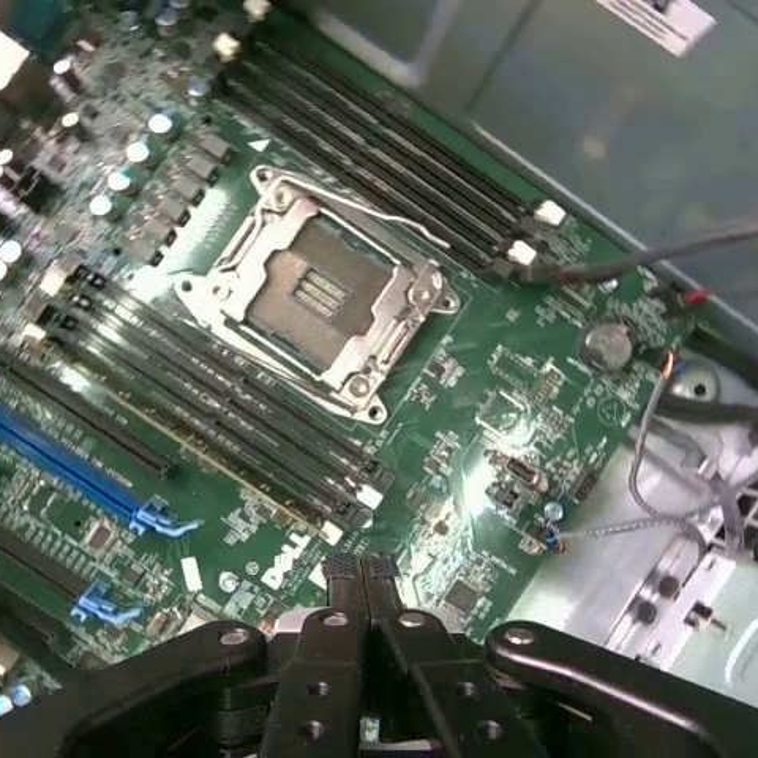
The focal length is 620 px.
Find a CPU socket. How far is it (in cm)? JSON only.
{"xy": [319, 292], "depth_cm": 26.0}
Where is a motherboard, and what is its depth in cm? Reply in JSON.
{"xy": [221, 340], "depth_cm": 25.9}
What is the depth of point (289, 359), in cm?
25.5
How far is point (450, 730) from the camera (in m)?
0.075
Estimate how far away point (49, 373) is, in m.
0.256
